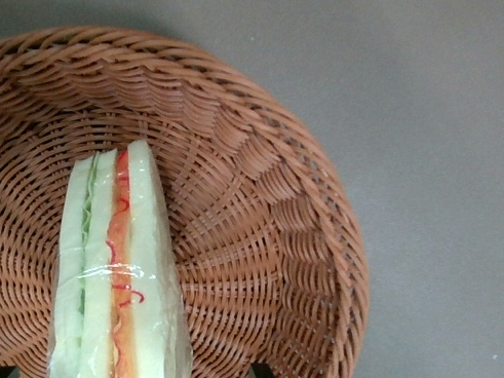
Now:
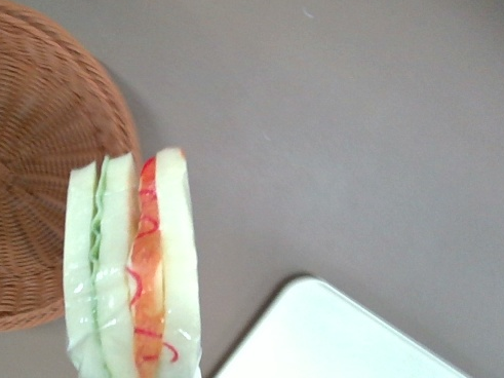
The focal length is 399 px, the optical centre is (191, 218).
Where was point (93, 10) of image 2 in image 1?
[345, 116]
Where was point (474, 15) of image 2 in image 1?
out of view
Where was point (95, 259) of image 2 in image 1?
moved
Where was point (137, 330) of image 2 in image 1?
moved
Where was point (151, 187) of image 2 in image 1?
moved
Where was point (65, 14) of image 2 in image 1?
[302, 107]
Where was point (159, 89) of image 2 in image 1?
[384, 250]
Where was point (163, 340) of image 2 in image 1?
moved
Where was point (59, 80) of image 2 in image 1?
[261, 200]
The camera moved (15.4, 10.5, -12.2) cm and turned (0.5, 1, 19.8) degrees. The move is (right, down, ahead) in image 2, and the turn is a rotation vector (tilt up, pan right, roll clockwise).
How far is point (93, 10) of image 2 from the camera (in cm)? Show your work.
Match in image 1: (345, 116)
Lens distortion: small
Corrected for the turn = (345, 116) rotated by (-0.5, -1, -19.8) degrees = (294, 76)
Disparity in x = 294 − 93 = 201 px
Pixels from centre = 294 − 191 = 103 px
Depth = (focal length × move right − pixels from centre × move ahead) ÷ disparity = (399 × 15.4 − 103 × (-12.2)) ÷ 201 = (6144.6 − (-1256.6)) ÷ 201 = 7401.2 ÷ 201 = 36.8 cm
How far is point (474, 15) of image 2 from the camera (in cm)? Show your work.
Match in image 1: out of view, so can't triangulate
Depth by eye ≈ 38.3 cm
